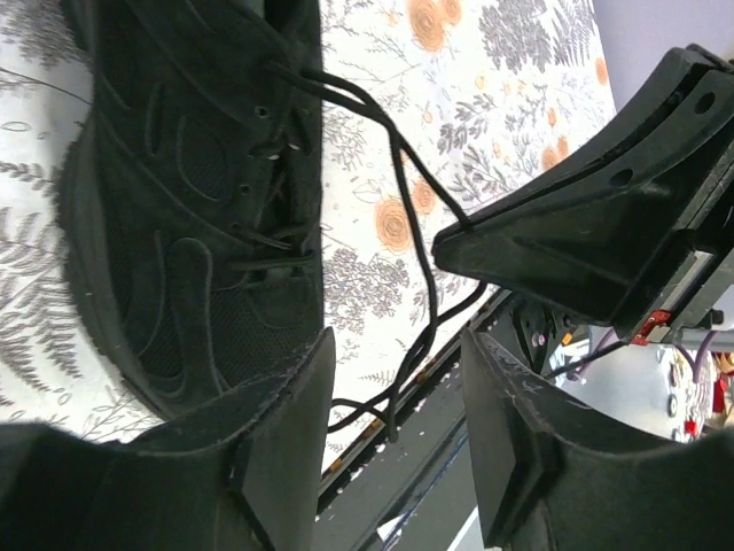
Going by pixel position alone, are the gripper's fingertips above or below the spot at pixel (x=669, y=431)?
above
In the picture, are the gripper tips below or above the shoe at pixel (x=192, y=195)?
below
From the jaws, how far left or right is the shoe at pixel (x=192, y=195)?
left 80 millimeters
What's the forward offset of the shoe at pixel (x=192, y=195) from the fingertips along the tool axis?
around 63 millimeters
